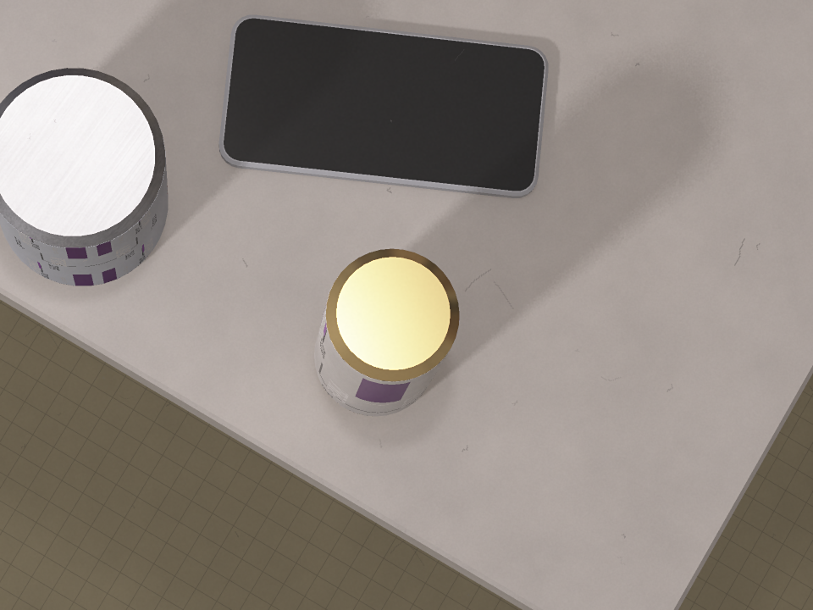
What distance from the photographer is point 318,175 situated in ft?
4.425

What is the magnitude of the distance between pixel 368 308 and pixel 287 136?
0.160m

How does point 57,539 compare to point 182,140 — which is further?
point 57,539

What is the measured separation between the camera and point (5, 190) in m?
1.232

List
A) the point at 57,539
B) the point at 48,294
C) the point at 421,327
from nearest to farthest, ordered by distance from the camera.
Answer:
1. the point at 421,327
2. the point at 48,294
3. the point at 57,539

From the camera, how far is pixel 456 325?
121.5cm

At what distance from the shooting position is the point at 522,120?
135.4cm

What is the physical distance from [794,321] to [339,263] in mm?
203

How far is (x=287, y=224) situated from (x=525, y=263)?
0.106 metres

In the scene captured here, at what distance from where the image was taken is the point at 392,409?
4.316 feet

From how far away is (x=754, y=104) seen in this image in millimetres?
1371

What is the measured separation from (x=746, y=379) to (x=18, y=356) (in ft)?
2.429

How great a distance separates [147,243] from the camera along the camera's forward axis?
4.292ft

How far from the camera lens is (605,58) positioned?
53.90 inches

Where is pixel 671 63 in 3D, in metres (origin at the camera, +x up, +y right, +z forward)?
(0.108, 0.119, 1.371)

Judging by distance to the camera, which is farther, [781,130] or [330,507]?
[330,507]

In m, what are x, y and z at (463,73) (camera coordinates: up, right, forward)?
(0.102, 0.025, 1.355)

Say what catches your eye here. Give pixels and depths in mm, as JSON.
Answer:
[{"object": "can", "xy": [385, 331], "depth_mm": 1209}]
